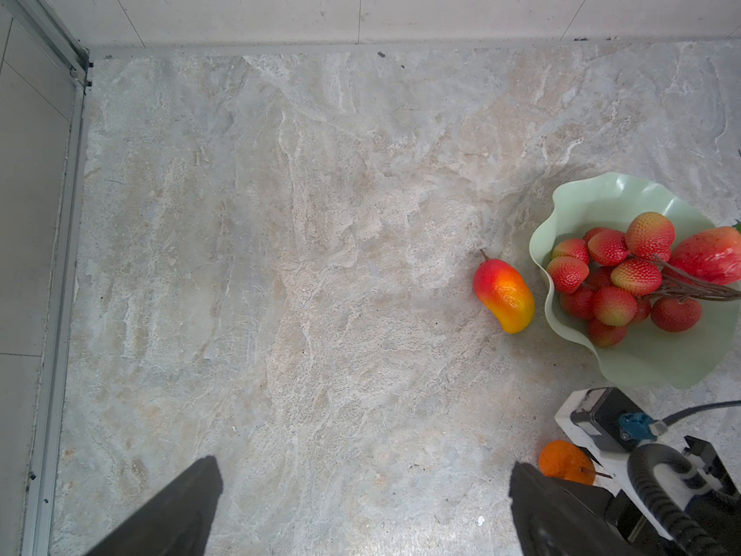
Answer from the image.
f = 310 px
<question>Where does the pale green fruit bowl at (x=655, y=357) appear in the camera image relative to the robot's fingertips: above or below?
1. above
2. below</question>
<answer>1</answer>
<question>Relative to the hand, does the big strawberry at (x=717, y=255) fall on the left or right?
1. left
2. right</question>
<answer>2</answer>
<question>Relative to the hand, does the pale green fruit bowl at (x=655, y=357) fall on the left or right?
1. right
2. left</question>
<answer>1</answer>
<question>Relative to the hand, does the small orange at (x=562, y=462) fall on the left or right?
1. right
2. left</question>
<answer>1</answer>
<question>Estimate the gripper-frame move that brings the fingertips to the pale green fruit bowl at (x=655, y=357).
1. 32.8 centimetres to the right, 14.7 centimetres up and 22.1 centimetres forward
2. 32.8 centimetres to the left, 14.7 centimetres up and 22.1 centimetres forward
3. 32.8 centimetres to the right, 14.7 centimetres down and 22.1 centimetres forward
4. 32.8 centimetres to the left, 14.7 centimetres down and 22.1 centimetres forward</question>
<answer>3</answer>
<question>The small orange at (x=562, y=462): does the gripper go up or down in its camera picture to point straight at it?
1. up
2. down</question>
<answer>2</answer>
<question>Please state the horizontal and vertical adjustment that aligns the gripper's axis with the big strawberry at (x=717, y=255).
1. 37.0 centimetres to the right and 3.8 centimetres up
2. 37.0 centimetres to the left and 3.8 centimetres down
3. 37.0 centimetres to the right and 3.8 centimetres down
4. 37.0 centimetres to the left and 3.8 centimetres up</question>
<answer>3</answer>
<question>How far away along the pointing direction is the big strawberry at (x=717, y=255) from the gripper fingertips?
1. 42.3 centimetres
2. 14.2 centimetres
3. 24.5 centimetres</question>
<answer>3</answer>
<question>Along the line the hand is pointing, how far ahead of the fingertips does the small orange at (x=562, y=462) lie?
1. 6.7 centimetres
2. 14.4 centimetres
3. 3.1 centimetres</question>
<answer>2</answer>
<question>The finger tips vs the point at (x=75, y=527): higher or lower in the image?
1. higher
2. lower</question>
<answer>1</answer>
